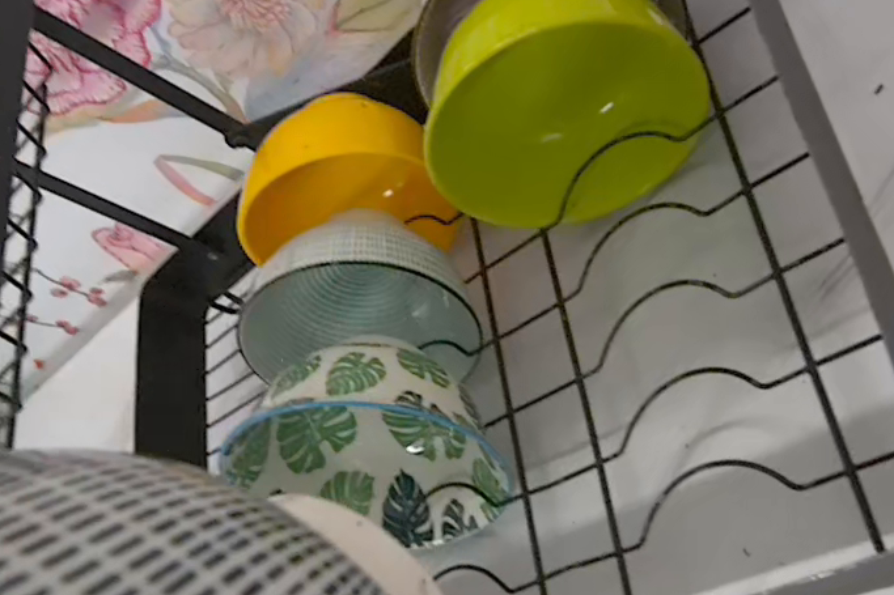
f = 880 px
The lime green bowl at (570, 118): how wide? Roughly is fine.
11 cm.
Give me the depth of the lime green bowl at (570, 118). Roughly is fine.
38 cm.
